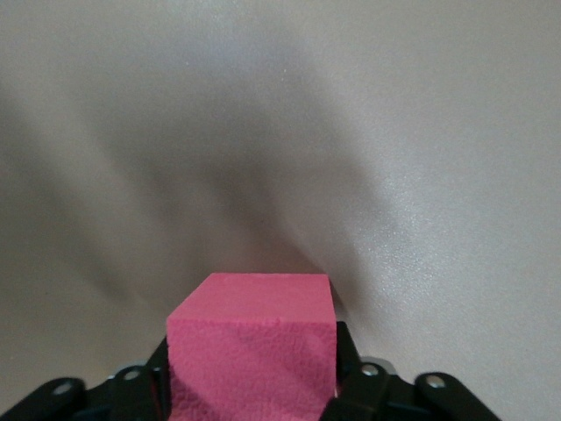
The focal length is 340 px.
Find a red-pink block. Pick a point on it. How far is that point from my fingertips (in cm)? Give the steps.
Where the fingertips would meet: pixel (260, 335), depth ≈ 16.4 cm
Red-pink block: pixel (252, 337), depth ≈ 11.5 cm
Forward = object depth − fingertip depth = 11.5 − 16.4 = -4.9 cm
Right of the fingertips ≈ 0.0 cm
Down from the fingertips ≈ -1.7 cm
Distance = √(forward² + right² + down²) = √((-4.9)² + 0.0² + (-1.7)²) = 5.2 cm
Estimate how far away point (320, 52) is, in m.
0.16
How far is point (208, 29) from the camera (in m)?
0.16
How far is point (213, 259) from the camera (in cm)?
17.3
